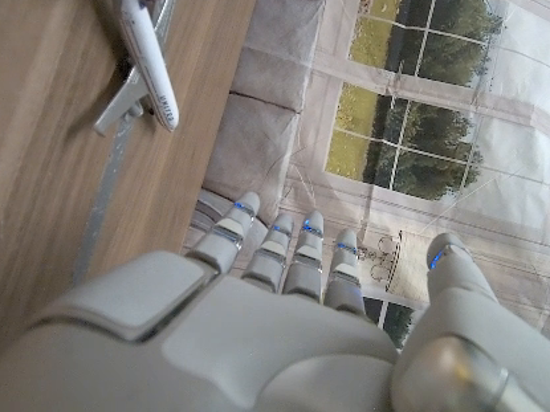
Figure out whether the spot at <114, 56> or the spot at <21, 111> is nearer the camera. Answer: spot at <21, 111>
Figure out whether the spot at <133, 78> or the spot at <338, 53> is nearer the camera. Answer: spot at <133, 78>
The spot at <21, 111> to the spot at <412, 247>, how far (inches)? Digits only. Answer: 20.6
